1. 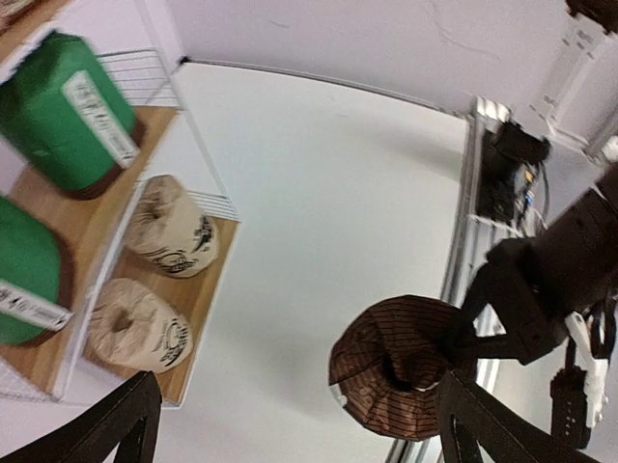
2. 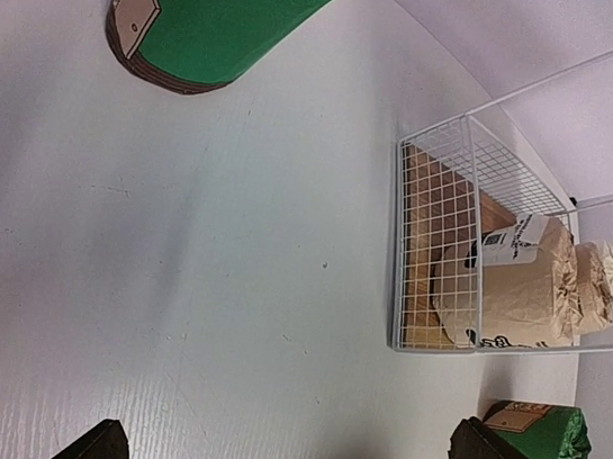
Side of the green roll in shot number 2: right.
